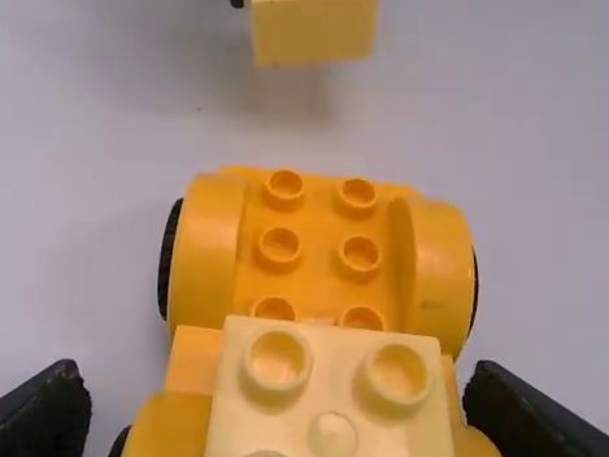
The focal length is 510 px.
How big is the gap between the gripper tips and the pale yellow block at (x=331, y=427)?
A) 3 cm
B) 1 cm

A) 3 cm

